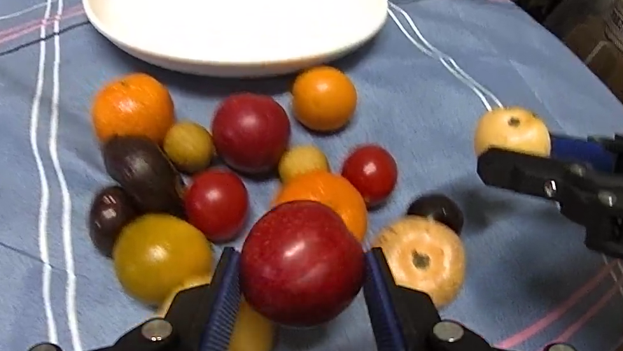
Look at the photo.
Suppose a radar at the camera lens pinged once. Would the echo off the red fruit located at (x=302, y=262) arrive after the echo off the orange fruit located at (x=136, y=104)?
no

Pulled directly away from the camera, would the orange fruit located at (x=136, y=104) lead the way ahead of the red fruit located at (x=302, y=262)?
yes

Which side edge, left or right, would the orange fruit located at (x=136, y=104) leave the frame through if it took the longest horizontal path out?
right

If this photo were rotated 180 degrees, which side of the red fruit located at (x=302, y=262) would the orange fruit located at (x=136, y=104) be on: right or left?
right

